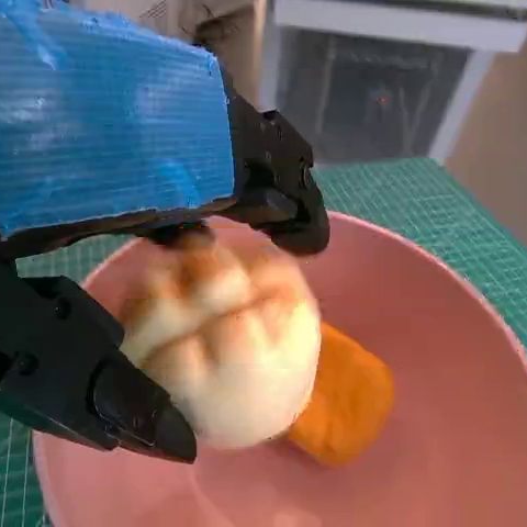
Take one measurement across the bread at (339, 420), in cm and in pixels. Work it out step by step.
Physical span ≈ 6.0 cm
Edge pixels: (326, 463), (362, 348)
Span in the image = √((362 − 326)² + (463 − 348)²) = 121 px
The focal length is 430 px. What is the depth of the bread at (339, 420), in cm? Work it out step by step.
Distance = focal length × physical span ÷ span in the image = 430 × 6.0 ÷ 121 = 21.3 cm
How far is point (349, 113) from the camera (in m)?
1.073
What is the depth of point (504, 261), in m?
0.354
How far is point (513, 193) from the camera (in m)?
1.841
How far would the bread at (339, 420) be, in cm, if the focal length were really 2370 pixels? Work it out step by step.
Distance = focal length × physical span ÷ span in the image = 2370 × 6.0 ÷ 121 = 117.5 cm
